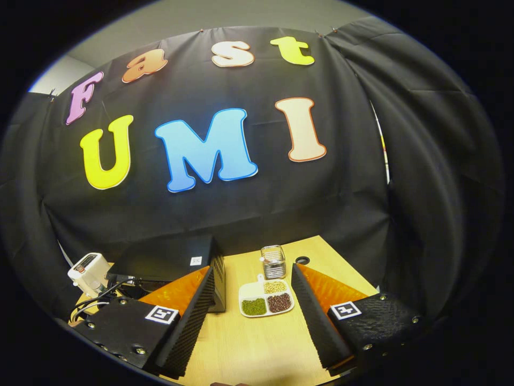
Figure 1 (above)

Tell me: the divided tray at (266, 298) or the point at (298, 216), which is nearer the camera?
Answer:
The divided tray at (266, 298)
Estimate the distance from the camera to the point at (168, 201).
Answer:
Approximately 0.591 meters
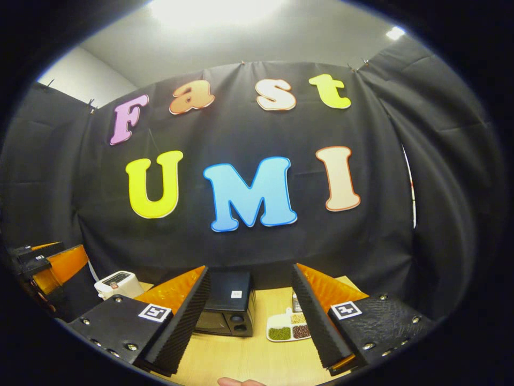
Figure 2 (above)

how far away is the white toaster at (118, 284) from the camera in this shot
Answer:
Approximately 0.419 meters
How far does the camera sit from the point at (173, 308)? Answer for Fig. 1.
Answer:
Approximately 0.071 meters
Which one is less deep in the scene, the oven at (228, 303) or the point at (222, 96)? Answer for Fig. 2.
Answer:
The oven at (228, 303)
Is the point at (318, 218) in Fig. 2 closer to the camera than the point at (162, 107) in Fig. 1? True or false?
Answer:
False
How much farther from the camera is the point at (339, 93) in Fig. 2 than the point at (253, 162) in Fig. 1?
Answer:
0.101 meters
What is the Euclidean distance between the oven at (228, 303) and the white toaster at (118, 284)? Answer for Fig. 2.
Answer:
Approximately 0.480 meters
